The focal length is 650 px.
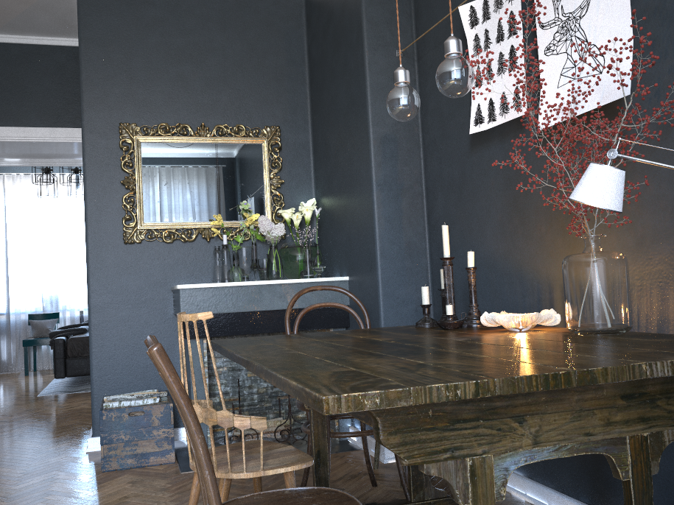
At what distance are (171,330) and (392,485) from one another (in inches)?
73.2

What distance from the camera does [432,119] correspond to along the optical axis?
3420mm

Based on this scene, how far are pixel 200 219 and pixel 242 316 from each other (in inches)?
33.8

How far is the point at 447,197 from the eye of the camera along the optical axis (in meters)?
3.29

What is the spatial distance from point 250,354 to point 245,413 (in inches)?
97.9

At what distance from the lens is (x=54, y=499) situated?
2.99 metres

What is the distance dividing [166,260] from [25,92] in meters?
2.05

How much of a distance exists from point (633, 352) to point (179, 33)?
3.72 meters

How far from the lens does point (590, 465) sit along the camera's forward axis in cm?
233

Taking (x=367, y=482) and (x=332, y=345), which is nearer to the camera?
(x=332, y=345)

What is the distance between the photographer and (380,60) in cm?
351

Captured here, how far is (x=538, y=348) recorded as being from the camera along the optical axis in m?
1.60

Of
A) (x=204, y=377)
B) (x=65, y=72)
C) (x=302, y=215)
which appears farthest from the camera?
(x=65, y=72)

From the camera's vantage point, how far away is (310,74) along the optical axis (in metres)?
4.51

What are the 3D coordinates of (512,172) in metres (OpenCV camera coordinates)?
(0.73, -0.33, 2.74)

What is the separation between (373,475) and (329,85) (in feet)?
7.79

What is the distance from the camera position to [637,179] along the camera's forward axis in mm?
2074

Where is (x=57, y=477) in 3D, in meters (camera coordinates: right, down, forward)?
(-1.45, 1.17, 3.37)

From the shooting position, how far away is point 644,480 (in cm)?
144

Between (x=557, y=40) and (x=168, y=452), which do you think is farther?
(x=168, y=452)

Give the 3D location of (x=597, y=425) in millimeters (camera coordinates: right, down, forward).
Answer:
(557, 370, 1406)

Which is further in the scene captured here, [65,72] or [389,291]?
[65,72]

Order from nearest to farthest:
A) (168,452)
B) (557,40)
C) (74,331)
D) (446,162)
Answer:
(557,40) < (446,162) < (168,452) < (74,331)
